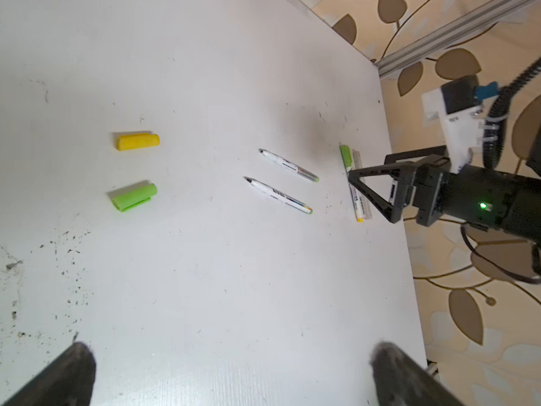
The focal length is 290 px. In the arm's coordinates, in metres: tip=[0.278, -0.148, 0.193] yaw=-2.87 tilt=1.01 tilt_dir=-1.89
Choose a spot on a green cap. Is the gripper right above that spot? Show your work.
Green cap: at (125, 201)
Going straight down, the gripper lands at: (78, 325)
Error right in the image ≈ 0.022 m
Error up in the image ≈ 0.095 m
Image right, in the arm's axes = (cos(yaw), sin(yaw)) = (cos(-2.87), sin(-2.87)) = (-0.963, -0.268)
Image up, in the arm's axes = (-sin(yaw), cos(yaw)) = (0.268, -0.963)
Move = error right * image right + error up * image up = 0.022 * (-0.963, -0.268) + 0.095 * (0.268, -0.963) = (0.004, -0.097) m
Target = tip + move = (0.278, -0.148) + (0.004, -0.097) = (0.282, -0.245) m
Length of the move = sqrt(0.004^2 + (-0.097)^2) = 0.097 m
Lined up (within 0.02 m)? 0.097 >= 0.02, so no
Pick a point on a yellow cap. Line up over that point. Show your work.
Yellow cap: at (139, 140)
Going straight down, the gripper lands at: (78, 325)
Error right in the image ≈ 0.028 m
Error up in the image ≈ 0.154 m
Image right, in the arm's axes = (cos(yaw), sin(yaw)) = (cos(-2.87), sin(-2.87)) = (-0.963, -0.268)
Image up, in the arm's axes = (-sin(yaw), cos(yaw)) = (0.268, -0.963)
Move = error right * image right + error up * image up = 0.028 * (-0.963, -0.268) + 0.154 * (0.268, -0.963) = (0.014, -0.156) m
Target = tip + move = (0.278, -0.148) + (0.014, -0.156) = (0.292, -0.304) m
Length of the move = sqrt(0.014^2 + (-0.156)^2) = 0.157 m
Lined up to begin with (within 0.02 m)? 0.157 >= 0.02, so no
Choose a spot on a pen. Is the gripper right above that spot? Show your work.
Pen: at (276, 158)
Going straight down, the gripper lands at: (78, 325)
Error right in the image ≈ 0.231 m
Error up in the image ≈ 0.196 m
Image right, in the arm's axes = (cos(yaw), sin(yaw)) = (cos(-2.87), sin(-2.87)) = (-0.963, -0.268)
Image up, in the arm's axes = (-sin(yaw), cos(yaw)) = (0.268, -0.963)
Move = error right * image right + error up * image up = 0.231 * (-0.963, -0.268) + 0.196 * (0.268, -0.963) = (-0.170, -0.251) m
Target = tip + move = (0.278, -0.148) + (-0.170, -0.251) = (0.108, -0.399) m
Length of the move = sqrt((-0.170)^2 + (-0.251)^2) = 0.303 m
Lined up (within 0.02 m)? 0.303 >= 0.02, so no
